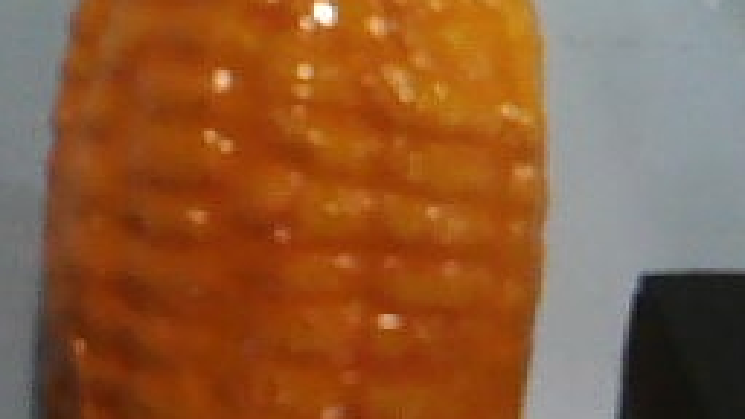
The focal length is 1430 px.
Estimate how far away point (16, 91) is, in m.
0.152
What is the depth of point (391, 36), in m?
0.114
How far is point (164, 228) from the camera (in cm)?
11.3
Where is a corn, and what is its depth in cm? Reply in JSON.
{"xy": [298, 167], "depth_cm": 11.1}
